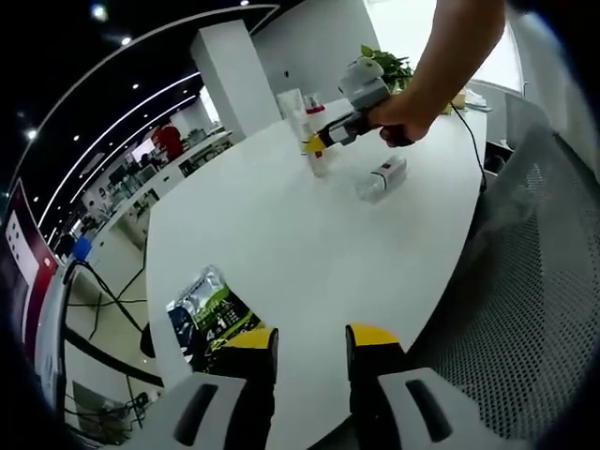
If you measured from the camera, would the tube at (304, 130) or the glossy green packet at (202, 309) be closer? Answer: the glossy green packet
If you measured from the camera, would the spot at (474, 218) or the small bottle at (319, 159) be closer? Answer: the spot at (474, 218)
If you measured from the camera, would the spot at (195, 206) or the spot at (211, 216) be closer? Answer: the spot at (211, 216)
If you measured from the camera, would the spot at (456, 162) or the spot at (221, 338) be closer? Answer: the spot at (221, 338)
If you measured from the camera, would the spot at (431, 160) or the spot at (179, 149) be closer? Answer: the spot at (431, 160)
